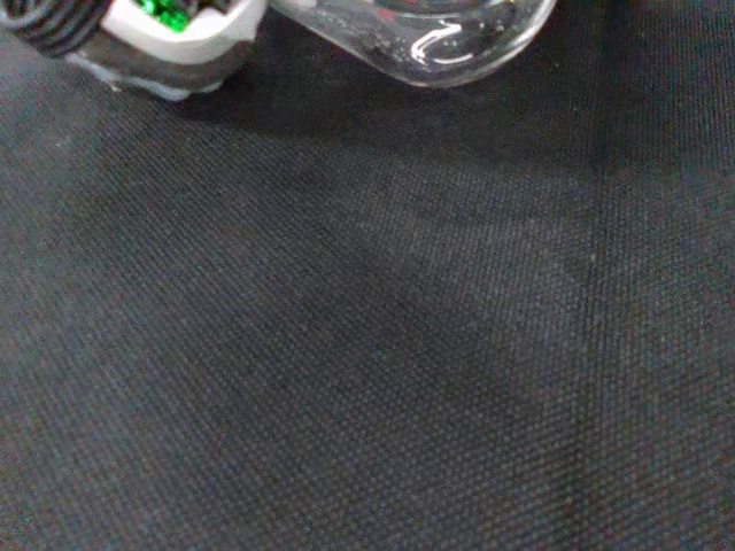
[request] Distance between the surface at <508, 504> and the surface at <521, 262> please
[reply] It's about 3.3 cm.
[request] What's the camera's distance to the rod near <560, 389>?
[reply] I can't spot any rod.
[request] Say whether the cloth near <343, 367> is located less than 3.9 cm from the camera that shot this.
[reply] No
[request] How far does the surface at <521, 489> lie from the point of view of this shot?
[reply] 7.6 cm from the camera.
